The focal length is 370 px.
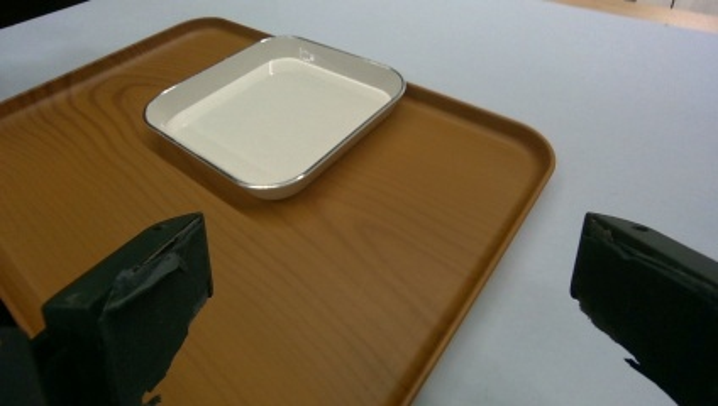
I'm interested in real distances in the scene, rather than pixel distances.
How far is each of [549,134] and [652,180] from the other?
66 mm

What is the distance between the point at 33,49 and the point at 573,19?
1.837 ft

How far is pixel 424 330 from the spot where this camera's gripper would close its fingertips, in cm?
7.8

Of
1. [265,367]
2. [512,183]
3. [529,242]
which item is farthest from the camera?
[512,183]

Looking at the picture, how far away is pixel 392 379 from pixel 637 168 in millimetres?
200

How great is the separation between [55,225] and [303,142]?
16.0 cm

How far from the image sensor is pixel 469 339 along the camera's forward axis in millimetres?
166

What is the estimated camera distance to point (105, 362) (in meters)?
0.055

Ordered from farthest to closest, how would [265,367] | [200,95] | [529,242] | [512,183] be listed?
1. [200,95]
2. [512,183]
3. [529,242]
4. [265,367]

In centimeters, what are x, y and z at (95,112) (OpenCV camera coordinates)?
(-21.4, -7.4, 29.8)

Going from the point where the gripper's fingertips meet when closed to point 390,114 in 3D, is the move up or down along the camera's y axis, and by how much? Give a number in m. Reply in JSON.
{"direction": "up", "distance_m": 0.072}

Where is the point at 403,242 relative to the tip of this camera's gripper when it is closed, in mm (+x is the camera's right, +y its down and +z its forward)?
(16, 15, 86)

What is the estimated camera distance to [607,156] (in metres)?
0.236

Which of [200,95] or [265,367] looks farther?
[200,95]

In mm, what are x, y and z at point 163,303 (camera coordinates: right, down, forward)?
(-36, 19, 68)

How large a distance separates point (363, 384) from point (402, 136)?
0.162 meters

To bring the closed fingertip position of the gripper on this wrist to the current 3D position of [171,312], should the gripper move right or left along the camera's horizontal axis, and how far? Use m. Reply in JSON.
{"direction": "left", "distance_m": 0.045}

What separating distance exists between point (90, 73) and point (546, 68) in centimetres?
40.1

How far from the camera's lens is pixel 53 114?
0.985 ft

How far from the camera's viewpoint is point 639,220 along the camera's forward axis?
7.97 inches

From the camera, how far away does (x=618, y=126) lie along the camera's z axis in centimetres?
25.4

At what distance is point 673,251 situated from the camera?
6.7 cm

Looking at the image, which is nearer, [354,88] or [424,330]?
[424,330]

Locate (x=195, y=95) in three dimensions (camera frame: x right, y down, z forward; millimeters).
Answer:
(-128, -84, 287)

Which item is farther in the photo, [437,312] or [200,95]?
[200,95]

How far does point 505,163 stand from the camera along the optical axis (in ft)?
0.762

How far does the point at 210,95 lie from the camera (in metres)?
0.295
